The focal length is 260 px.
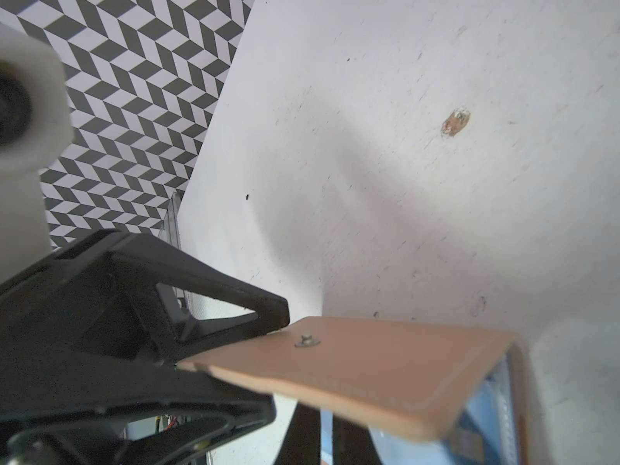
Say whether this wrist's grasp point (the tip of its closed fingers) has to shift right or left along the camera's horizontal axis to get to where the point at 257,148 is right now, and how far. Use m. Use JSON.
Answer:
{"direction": "left", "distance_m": 0.047}

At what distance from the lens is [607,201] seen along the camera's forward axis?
8.4 centimetres

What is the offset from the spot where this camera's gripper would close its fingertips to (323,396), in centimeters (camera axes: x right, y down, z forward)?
(0.5, -1.8, -3.6)

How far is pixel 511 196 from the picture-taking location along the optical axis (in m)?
0.101

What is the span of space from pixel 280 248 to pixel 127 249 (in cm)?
10.3

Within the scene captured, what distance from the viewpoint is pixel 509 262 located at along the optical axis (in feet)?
0.321

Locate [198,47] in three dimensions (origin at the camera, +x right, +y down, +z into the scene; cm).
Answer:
(-15.0, -23.0, 34.7)

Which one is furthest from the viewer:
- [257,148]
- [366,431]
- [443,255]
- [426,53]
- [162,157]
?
[162,157]

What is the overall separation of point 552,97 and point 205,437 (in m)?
0.173

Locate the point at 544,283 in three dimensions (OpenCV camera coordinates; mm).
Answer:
(79, 16, 90)

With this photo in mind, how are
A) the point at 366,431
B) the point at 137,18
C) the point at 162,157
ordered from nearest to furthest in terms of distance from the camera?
1. the point at 366,431
2. the point at 137,18
3. the point at 162,157

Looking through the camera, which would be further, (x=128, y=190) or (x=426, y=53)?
(x=128, y=190)

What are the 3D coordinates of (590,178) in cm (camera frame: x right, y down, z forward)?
(9.0, -1.6, 8.7)

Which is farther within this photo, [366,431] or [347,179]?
[347,179]

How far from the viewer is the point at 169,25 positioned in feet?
1.057

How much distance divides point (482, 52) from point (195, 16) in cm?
35.0

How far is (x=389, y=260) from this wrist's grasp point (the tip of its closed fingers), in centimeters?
6.9

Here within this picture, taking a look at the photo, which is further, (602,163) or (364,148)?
(364,148)

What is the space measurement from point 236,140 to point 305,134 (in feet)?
0.390

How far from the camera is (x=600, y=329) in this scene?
8.0cm

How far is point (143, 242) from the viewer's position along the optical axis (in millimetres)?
116

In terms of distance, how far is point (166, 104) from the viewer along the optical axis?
381mm

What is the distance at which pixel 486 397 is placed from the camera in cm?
9.4

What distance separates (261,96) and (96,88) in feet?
0.853

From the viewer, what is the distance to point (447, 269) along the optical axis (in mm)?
112

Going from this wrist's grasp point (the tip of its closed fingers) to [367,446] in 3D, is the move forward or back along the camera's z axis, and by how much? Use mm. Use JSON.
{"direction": "back", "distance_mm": 32}

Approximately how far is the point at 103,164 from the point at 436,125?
50.0cm
